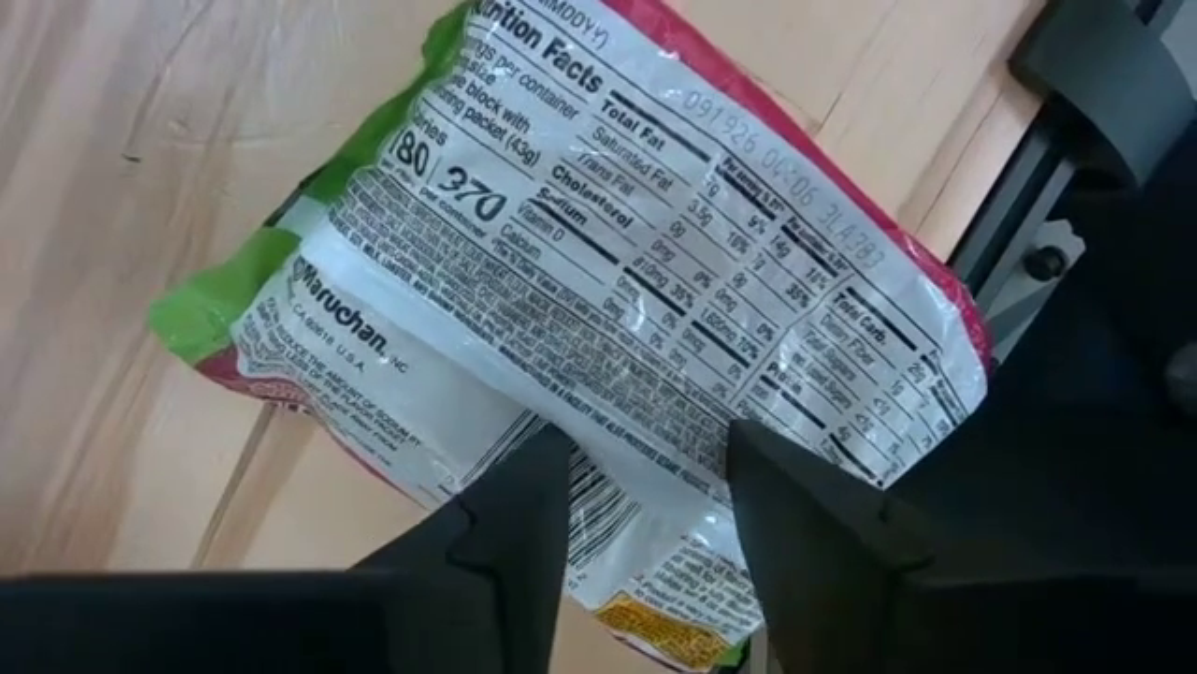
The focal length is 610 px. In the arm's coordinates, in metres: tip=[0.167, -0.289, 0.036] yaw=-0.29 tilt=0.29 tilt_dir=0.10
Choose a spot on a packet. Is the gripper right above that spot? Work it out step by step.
Packet: pixel (580, 249)
Spot straight below the gripper: (658, 448)
Offset right in the picture ≈ -0.014 m
Offset up in the picture ≈ 0.036 m
Picture right, in the arm's axes = (cos(yaw), sin(yaw)) = (cos(-0.29), sin(-0.29)) = (0.958, -0.286)
Picture up, in the arm's axes = (-sin(yaw), cos(yaw)) = (0.286, 0.958)
Move = offset right × picture right + offset up × picture up = -0.014 × (0.958, -0.286) + 0.036 × (0.286, 0.958) = (-0.003, 0.038) m
Target = tip + move = (0.167, -0.289) + (-0.003, 0.038) = (0.164, -0.251) m
Distance to move = √((-0.003)² + 0.038²) = 0.038 m
Lined up (within 0.02 m)? 0.038 ≥ 0.02, so no
